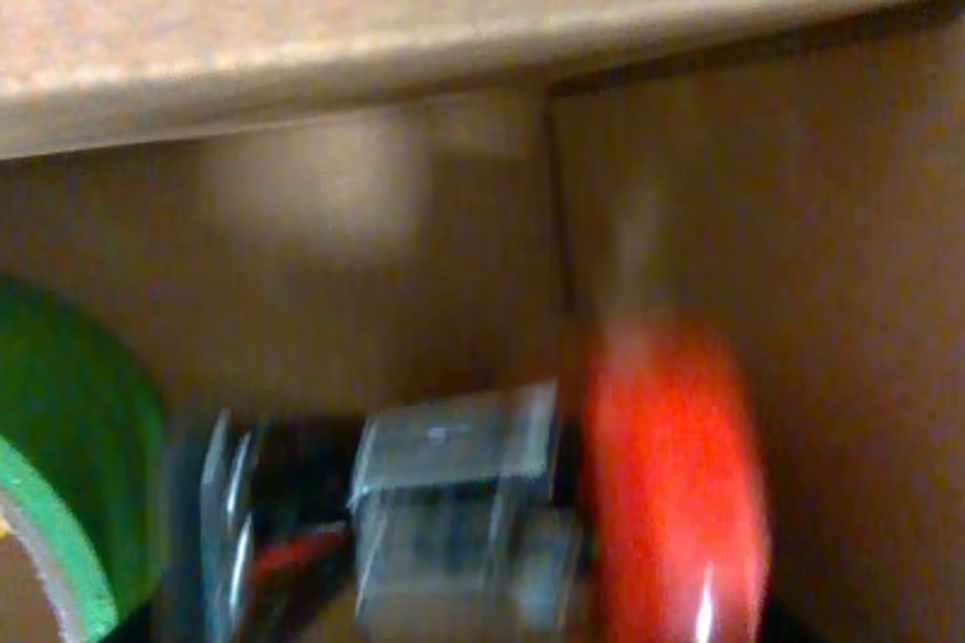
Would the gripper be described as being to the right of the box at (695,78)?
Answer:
No.
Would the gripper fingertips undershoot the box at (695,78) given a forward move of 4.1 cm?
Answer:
No.
